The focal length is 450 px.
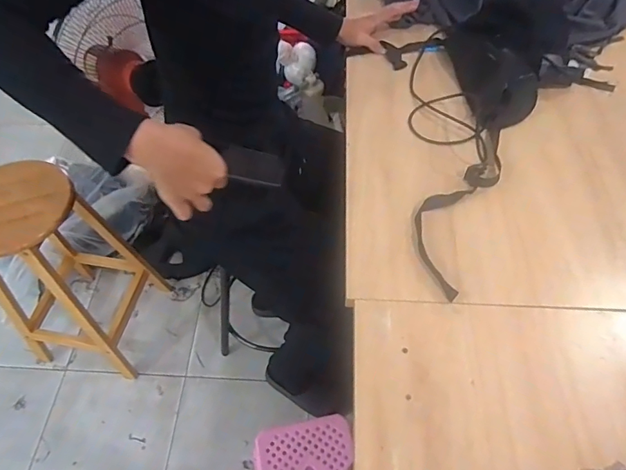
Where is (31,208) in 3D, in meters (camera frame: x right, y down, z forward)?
(-0.626, -0.058, 0.986)

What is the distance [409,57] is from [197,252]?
100.7cm

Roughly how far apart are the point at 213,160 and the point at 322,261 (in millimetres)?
830

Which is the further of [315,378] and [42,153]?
[42,153]

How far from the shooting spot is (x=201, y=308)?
1.529m

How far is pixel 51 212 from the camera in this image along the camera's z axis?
98.4 centimetres

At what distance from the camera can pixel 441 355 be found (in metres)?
0.639

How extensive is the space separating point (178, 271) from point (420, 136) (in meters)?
1.071

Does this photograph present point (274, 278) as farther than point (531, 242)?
Yes

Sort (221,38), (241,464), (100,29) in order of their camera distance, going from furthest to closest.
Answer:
(241,464), (100,29), (221,38)

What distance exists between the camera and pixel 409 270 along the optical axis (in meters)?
0.718

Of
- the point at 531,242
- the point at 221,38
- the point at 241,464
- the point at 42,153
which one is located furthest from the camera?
the point at 42,153

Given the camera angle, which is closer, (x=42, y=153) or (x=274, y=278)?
(x=274, y=278)

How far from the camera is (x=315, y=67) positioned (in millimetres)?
1372

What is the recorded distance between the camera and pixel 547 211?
80.1 cm

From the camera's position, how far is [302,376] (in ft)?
4.386

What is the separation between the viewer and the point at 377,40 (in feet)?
3.451

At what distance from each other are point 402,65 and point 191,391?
1071 millimetres

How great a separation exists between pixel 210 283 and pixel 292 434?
26.73 inches

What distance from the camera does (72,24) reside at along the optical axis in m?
1.015

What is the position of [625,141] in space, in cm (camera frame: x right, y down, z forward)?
(58.5, -17.4, 88.3)

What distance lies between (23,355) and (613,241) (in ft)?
5.260

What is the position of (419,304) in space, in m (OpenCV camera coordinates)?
(0.159, 0.105, 0.683)
